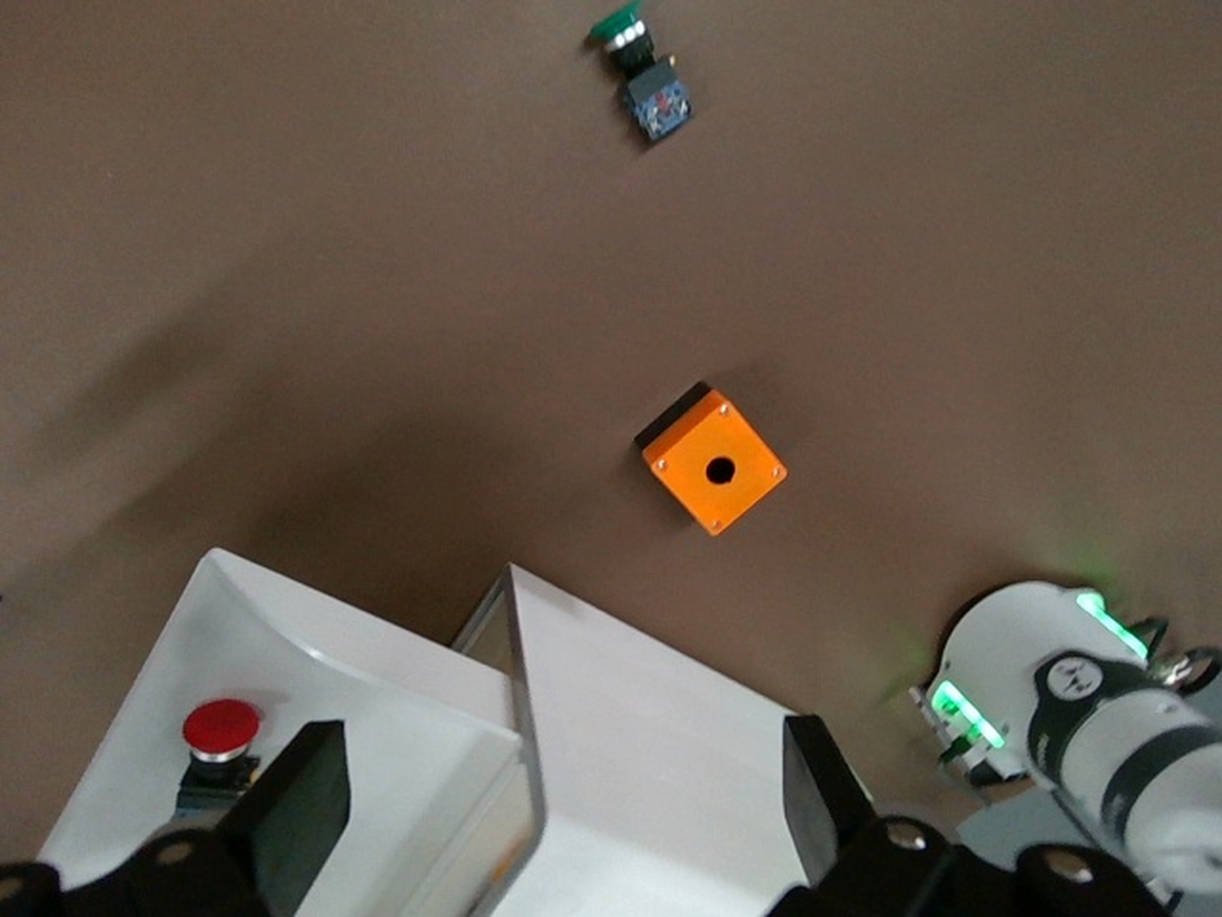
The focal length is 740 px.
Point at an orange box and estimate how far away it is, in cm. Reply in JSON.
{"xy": [701, 447], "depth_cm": 52.9}
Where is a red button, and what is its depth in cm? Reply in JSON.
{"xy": [218, 730], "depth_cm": 41.1}
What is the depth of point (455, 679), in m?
0.421
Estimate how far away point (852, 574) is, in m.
0.664
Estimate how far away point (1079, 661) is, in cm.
60.6
